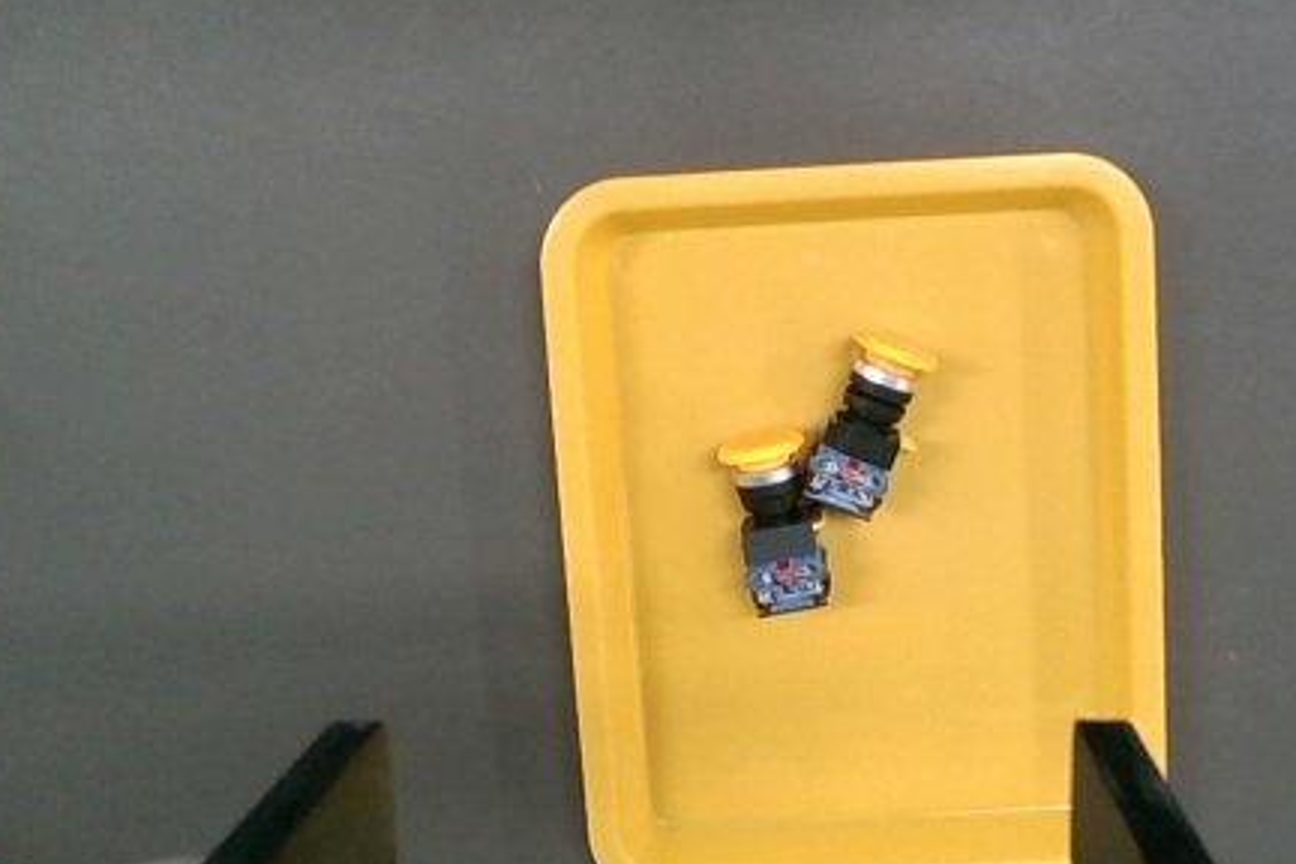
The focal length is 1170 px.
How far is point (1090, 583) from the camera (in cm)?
54.7
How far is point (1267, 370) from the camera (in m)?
0.536
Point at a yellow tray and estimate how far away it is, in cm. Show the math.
Location: (868, 745)
Opposite edges: (566, 546), (1159, 516)
Span in the image = sqrt((1159 - 566)**2 + (546 - 516)**2) = 594 px
Actual span ~ 26.5 cm
Depth = focal length * actual span / span in the image = 1170 * 26.5 / 594 = 52.2 cm
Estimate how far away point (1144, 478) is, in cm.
51.3
